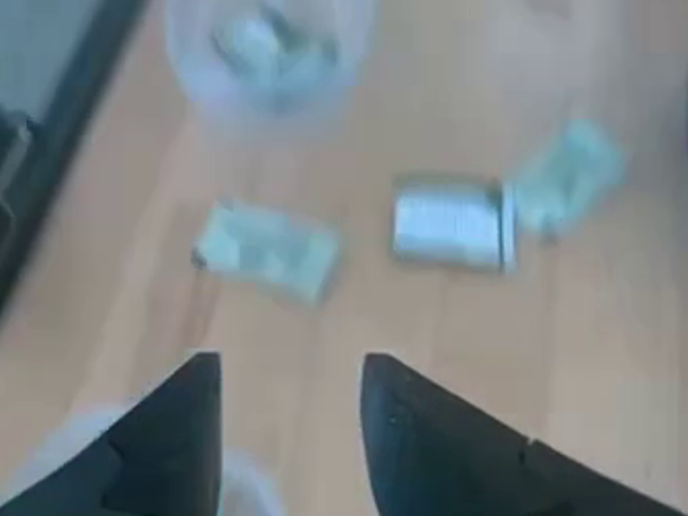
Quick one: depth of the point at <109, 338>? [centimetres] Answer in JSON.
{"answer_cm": 27.8}
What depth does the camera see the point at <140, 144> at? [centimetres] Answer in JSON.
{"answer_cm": 33.1}
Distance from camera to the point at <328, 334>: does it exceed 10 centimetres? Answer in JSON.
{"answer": true}
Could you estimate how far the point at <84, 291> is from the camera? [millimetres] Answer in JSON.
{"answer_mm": 289}
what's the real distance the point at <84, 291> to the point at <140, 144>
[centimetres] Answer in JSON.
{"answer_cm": 8.6}
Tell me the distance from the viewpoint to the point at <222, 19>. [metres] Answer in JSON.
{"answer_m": 0.372}
